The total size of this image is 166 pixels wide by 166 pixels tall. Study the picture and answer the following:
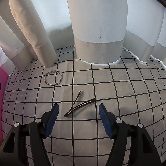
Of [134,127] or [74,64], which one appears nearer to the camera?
[134,127]

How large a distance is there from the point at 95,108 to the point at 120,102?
5.4 centimetres

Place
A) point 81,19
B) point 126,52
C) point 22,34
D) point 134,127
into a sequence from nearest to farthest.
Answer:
point 134,127 → point 81,19 → point 22,34 → point 126,52

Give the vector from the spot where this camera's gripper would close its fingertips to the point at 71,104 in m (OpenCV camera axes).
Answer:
(-0.017, -0.001, 0.026)

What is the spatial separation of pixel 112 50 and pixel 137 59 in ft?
0.384

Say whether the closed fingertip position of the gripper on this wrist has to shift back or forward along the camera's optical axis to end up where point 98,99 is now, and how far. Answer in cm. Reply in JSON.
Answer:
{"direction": "forward", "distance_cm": 2.6}

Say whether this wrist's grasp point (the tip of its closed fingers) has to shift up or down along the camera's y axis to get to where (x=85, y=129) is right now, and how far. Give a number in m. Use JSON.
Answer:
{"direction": "down", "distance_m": 0.041}

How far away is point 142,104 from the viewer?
13.3 centimetres

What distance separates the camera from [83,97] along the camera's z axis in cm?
15.8

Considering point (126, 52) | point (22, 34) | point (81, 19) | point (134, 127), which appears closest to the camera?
point (134, 127)

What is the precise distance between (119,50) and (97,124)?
0.170 m

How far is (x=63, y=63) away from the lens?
0.212 meters

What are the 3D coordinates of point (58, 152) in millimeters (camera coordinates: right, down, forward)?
(-46, 134, 103)

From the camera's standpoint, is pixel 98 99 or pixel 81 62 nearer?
pixel 98 99

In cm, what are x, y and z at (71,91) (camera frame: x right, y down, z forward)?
(-2.5, 1.8, 16.7)

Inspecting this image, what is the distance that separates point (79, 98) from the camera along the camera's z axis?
6.23 inches

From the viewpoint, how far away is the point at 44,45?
0.156m

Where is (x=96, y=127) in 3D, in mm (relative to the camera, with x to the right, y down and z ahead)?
(26, 81, 126)

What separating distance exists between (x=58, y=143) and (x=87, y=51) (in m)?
0.204

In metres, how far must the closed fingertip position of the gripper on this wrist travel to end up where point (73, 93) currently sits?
0.045

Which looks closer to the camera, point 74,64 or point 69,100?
point 69,100

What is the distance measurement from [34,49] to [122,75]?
0.233 m

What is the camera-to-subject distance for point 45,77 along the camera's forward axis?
19.5 centimetres

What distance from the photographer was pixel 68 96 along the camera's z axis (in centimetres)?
16.2

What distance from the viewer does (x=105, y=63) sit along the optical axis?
0.194 meters

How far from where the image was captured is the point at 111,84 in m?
0.166

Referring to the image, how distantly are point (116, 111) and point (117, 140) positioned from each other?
9.8 cm
